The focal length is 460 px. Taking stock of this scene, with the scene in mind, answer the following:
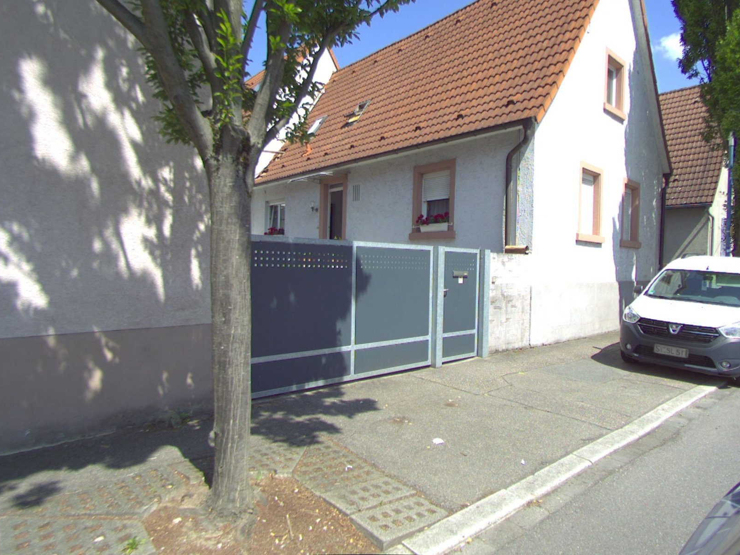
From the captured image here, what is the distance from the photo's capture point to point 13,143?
335 cm

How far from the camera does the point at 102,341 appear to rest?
377cm

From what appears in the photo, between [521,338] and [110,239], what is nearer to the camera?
[110,239]

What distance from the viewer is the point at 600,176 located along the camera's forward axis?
10183 millimetres

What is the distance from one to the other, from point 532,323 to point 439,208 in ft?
11.2

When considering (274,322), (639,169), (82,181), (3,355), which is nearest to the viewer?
(3,355)

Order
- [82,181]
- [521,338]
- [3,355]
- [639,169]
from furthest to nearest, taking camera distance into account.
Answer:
[639,169] > [521,338] > [82,181] > [3,355]

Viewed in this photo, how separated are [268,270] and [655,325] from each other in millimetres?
5521

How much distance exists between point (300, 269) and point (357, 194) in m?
7.23

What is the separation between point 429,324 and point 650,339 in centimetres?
323

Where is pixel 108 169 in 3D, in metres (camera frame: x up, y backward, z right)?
(0.86, -3.76, -2.16)

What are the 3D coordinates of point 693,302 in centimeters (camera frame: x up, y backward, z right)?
(-35, -676, 474)

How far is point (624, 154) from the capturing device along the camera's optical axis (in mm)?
11029

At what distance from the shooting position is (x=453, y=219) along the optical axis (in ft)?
31.7

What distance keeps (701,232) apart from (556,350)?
12557 mm

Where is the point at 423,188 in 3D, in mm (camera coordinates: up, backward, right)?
(1968, -10470, 1227)

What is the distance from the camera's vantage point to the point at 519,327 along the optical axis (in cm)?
806

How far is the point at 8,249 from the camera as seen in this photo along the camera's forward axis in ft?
11.0

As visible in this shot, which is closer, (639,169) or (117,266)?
(117,266)

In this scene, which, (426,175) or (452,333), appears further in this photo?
(426,175)

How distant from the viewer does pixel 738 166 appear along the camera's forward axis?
10626 millimetres

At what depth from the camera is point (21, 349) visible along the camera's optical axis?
3404mm

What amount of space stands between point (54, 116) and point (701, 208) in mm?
19504
